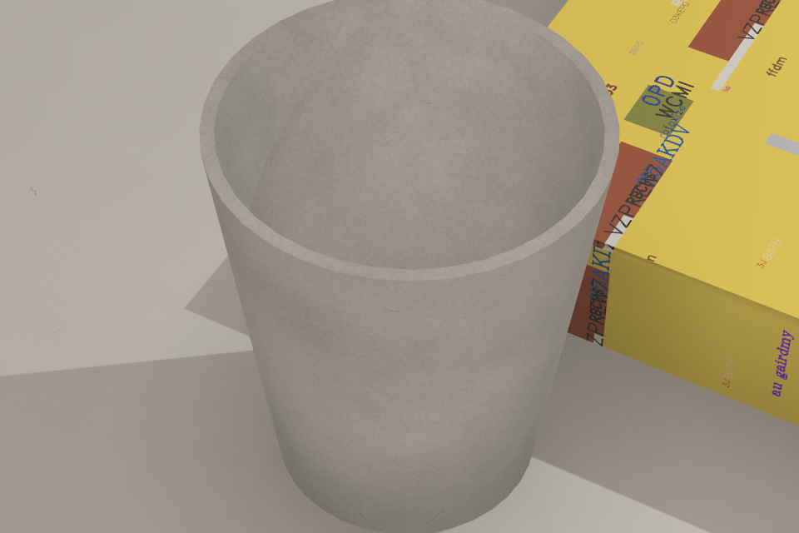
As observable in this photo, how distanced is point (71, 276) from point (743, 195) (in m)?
0.163

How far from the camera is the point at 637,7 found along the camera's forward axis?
0.590 meters

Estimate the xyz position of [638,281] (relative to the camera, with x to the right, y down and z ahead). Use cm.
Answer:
(5.5, 0.4, 53.5)

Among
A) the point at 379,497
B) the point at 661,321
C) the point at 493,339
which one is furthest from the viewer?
the point at 661,321

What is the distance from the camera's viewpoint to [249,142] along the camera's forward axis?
492mm

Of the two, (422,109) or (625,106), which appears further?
(625,106)

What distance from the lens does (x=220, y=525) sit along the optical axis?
520 millimetres

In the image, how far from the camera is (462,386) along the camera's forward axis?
0.472 meters

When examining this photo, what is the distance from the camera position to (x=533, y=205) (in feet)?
1.678

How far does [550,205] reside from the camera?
0.505 metres

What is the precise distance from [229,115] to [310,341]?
0.051 meters

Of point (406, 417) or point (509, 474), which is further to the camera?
point (509, 474)

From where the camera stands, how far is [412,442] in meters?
0.487

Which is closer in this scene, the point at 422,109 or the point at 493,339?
the point at 493,339

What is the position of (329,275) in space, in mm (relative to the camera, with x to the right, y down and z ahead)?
(-13, 2, 443)

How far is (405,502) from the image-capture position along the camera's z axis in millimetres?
507

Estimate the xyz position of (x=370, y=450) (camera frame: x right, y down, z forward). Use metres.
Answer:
(-0.006, 0.038, 0.491)

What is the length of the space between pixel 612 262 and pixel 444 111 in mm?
56

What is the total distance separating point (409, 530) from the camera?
0.517m

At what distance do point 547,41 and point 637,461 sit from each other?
0.343 feet

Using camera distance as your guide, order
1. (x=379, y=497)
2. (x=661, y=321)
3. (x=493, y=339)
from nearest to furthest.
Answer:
1. (x=493, y=339)
2. (x=379, y=497)
3. (x=661, y=321)

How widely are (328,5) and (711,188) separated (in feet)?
0.354

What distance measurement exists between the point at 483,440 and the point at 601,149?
6.9 centimetres
